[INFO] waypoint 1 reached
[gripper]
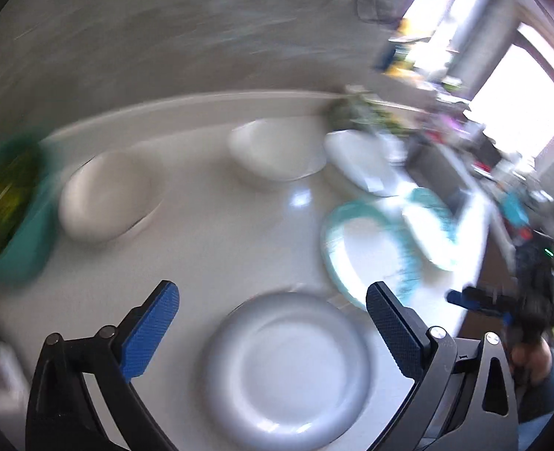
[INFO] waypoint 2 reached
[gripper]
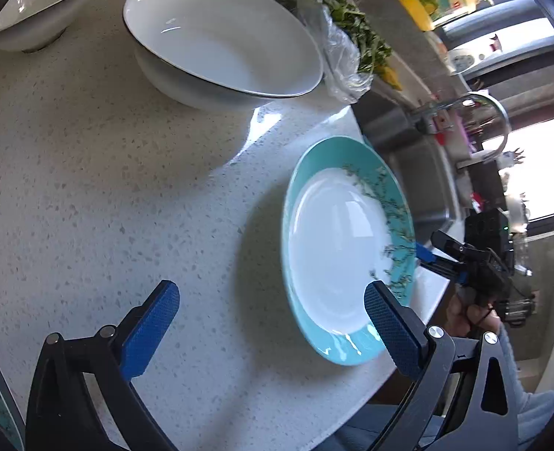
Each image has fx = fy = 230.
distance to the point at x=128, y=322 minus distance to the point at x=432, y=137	-668 millimeters
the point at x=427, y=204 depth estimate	825 millimeters
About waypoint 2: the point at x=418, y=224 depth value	875 millimeters
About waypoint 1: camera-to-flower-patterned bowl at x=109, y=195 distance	221 millimeters
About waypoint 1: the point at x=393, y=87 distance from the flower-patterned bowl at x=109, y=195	727 millimeters
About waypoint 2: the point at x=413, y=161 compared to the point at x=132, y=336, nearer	the point at x=132, y=336
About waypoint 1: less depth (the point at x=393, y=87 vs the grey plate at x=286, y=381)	the grey plate at x=286, y=381
